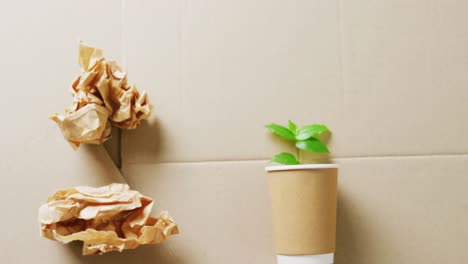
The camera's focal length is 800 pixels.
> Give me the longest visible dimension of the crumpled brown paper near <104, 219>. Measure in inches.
6.5 inches.
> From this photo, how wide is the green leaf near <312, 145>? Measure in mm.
17 millimetres.
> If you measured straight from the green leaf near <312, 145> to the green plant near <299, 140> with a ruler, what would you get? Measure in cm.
1.9 centimetres.
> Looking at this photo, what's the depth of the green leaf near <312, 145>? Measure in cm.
102.9 centimetres.
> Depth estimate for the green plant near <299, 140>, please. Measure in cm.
103.8 centimetres.
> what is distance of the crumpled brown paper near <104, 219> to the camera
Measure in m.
0.979 metres.
